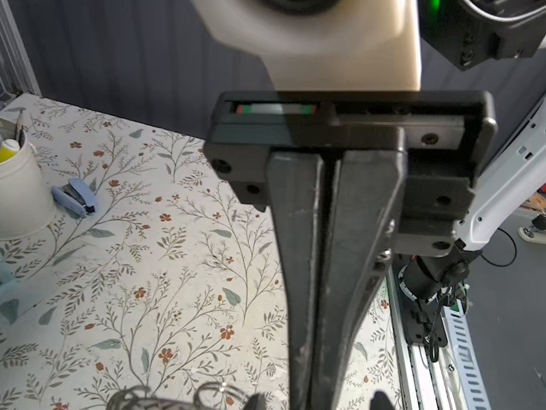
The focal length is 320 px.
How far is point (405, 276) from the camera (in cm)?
54.0
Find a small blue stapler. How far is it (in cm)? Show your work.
Position in the image: (76, 197)
Endpoints: (64, 185), (91, 215)
Apparent size = sqrt((91 - 64)^2 + (215 - 185)^2) = 40 px
True size ≈ 5.9 cm
Depth = focal length * true size / apparent size = 320 * 5.9 / 40 = 47.2 cm
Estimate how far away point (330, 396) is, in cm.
9.1
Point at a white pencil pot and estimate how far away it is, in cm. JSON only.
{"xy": [0, 195], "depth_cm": 37.1}
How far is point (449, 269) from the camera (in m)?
0.430
